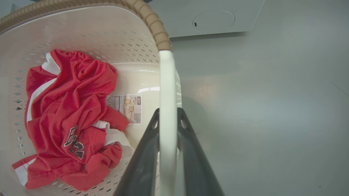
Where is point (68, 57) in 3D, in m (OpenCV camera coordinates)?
(-0.151, -0.072, 0.187)

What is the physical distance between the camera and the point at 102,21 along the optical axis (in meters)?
0.141

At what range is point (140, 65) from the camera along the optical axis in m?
0.216

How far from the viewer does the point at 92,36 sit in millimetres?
167

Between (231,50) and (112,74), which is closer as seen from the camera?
(112,74)

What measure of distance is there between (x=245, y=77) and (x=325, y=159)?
21.6cm

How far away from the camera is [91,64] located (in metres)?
0.184

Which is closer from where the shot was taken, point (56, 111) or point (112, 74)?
point (56, 111)

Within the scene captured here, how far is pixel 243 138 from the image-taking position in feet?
0.911

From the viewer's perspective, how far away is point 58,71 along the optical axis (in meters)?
0.190

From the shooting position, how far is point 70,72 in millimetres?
187

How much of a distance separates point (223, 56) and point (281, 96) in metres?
0.144

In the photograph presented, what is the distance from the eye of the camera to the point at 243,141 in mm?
277

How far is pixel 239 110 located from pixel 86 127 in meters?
0.276

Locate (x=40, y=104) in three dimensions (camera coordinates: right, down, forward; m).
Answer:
(-0.183, -0.006, 0.176)

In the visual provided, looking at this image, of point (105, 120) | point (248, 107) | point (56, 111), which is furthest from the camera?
point (248, 107)

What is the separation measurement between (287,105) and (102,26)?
34.0 cm
